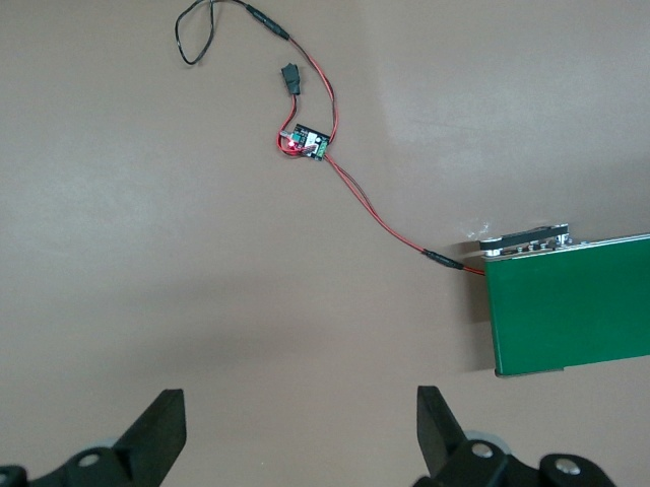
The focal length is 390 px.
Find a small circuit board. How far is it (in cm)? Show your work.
Location: (306, 137)
Endpoints: (290, 134), (325, 149)
Size in pixels = √((325 - 290)² + (149 - 134)²) = 38 px
True size ≈ 5.0 cm
Depth = focal length · true size / size in pixels = 390 · 5.0 / 38 = 51.3 cm
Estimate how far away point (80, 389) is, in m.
0.588
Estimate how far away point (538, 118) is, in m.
0.525
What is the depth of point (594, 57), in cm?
51.3
